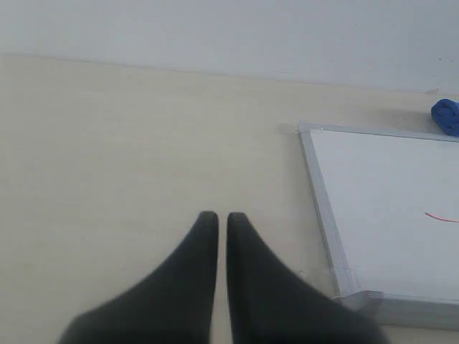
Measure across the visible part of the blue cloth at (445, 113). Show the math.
True size ≈ 5.0 cm
Edge pixels: (445, 99), (445, 132)
Size in the image = 132 - 99 = 33 px
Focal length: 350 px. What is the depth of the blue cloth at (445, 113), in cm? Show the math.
Distance from the camera = focal length * true size / size in the image = 350 * 5.0 / 33 = 53.0 cm
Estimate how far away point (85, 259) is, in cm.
31.7
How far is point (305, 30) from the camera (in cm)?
60.8
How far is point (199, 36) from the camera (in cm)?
62.8
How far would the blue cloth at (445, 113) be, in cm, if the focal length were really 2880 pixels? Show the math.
Distance from the camera = focal length * true size / size in the image = 2880 * 5.0 / 33 = 436.4 cm
